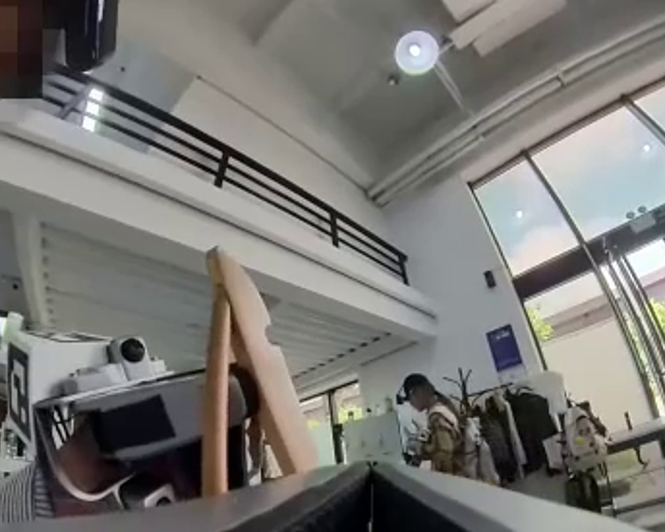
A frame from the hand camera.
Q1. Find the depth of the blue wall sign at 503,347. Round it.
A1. approximately 2.69 metres

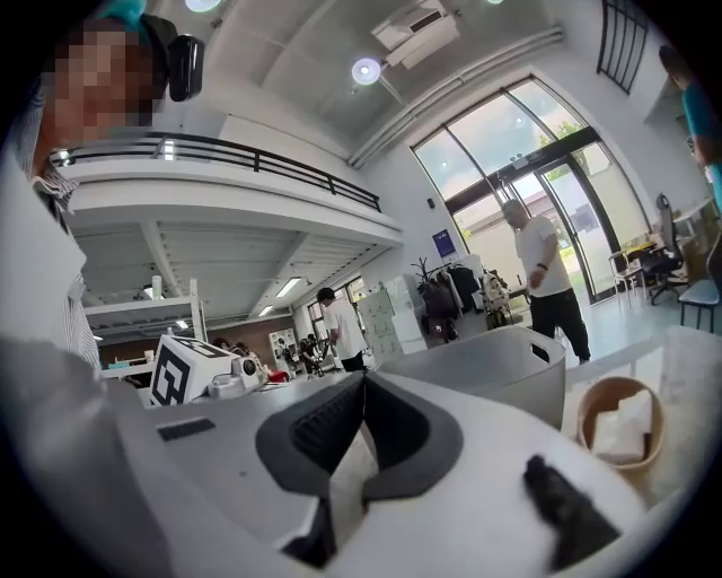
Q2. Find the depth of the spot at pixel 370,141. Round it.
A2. approximately 3.19 metres

